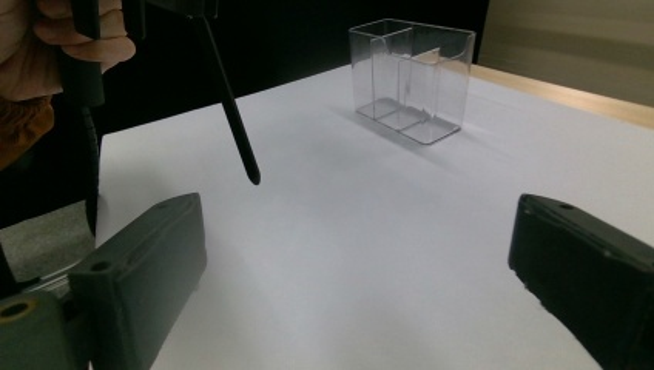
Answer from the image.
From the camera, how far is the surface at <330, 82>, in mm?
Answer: The distance from the camera to the surface at <330, 82> is 536 mm.
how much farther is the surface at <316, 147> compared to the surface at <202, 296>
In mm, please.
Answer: The extra depth of the surface at <316, 147> over the surface at <202, 296> is 145 mm.
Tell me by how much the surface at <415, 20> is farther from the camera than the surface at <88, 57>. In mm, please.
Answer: Taking the surface at <88, 57> as the reference, the surface at <415, 20> is farther away by 837 mm.
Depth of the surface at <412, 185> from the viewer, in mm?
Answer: The surface at <412, 185> appears at a camera distance of 297 mm.
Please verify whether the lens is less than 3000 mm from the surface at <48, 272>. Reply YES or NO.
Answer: YES
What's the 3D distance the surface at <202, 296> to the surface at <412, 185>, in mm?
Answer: A straight line from the surface at <202, 296> to the surface at <412, 185> would be 191 mm long.
